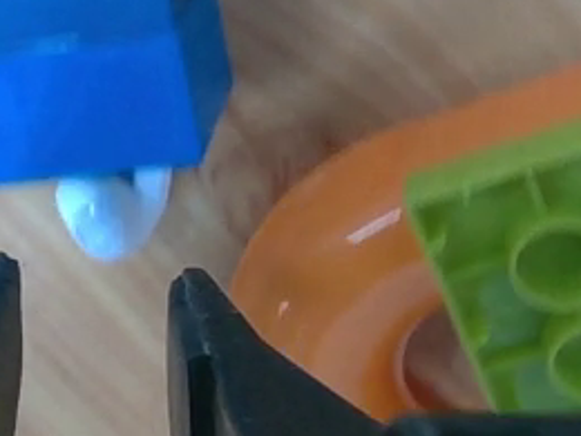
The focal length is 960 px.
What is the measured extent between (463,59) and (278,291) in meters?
0.047

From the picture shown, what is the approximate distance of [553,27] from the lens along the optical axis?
0.151 meters

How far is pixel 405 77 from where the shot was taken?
0.156 meters

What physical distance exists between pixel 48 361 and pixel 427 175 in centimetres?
9.2

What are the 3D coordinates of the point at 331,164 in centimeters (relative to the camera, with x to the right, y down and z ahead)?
(0.6, -0.9, 15.8)

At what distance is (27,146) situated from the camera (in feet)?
0.434

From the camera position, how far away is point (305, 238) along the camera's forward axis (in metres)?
0.155

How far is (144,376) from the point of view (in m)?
0.188

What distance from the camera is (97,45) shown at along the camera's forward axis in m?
0.124

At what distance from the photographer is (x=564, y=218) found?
0.130m

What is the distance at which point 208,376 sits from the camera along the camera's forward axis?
9.8cm

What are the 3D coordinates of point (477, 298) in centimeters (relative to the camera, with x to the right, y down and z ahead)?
(2.5, 1.1, 13.9)

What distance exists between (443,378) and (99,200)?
67 millimetres

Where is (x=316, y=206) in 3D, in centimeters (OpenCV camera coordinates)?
(0.4, -0.2, 15.5)

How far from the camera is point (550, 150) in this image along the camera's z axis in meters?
0.128

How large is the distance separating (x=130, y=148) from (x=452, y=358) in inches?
2.81

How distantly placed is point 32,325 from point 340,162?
0.071 m
